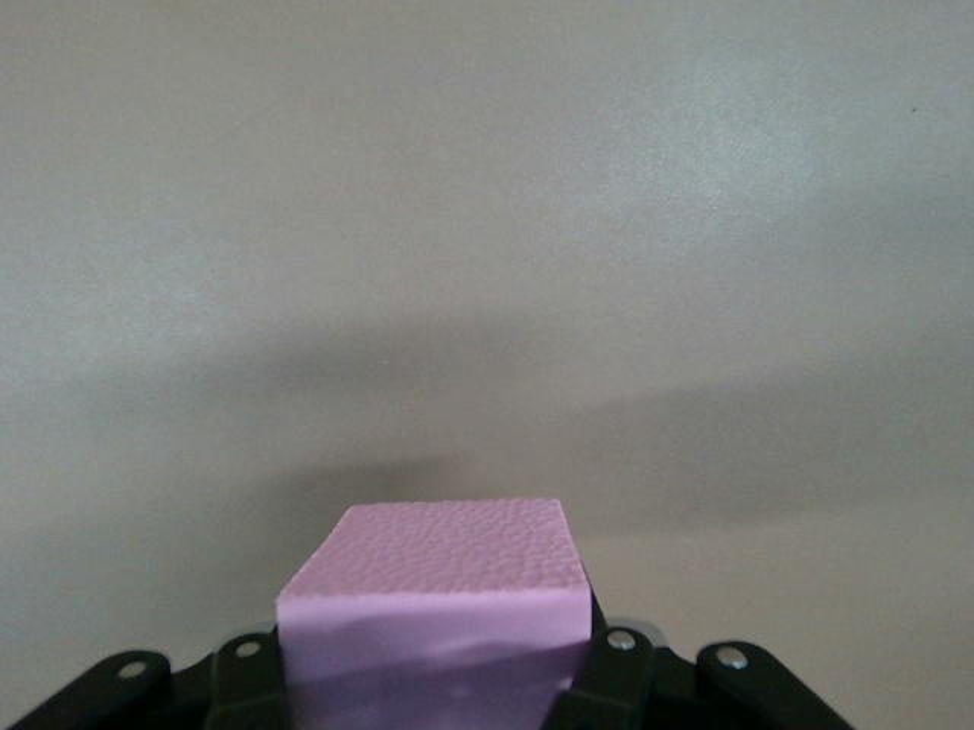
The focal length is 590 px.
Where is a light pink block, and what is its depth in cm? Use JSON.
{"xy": [434, 615], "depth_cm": 10.9}
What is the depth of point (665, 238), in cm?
25.8
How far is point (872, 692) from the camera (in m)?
0.290
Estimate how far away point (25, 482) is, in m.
0.290
